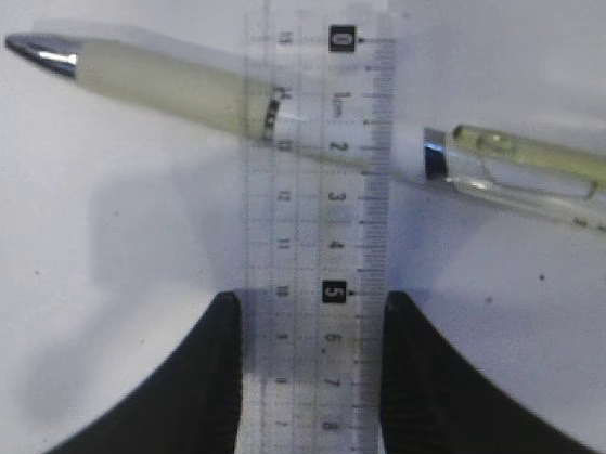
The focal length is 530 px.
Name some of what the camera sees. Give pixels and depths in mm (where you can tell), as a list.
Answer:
- pale pen (182, 87): 106 mm
- clear ruler (317, 173)

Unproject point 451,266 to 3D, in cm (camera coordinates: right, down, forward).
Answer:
(3.4, 0.9, 12.1)

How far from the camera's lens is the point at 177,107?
0.355ft

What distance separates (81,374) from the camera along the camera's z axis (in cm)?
13.2

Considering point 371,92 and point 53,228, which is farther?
point 53,228

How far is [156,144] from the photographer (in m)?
0.118

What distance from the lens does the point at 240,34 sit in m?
0.111

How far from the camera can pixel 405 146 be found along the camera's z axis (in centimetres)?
10.7

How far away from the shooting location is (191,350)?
92 millimetres

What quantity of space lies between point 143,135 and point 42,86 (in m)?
0.024

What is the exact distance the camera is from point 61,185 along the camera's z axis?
0.121 m

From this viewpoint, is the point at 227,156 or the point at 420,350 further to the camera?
the point at 227,156

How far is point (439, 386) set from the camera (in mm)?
81

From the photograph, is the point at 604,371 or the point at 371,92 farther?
the point at 604,371

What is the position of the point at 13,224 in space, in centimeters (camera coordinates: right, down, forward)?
(-6.6, -0.1, 12.4)

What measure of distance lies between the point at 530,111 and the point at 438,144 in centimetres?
2.3

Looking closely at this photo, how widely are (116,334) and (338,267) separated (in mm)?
58

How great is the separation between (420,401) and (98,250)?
0.080 metres
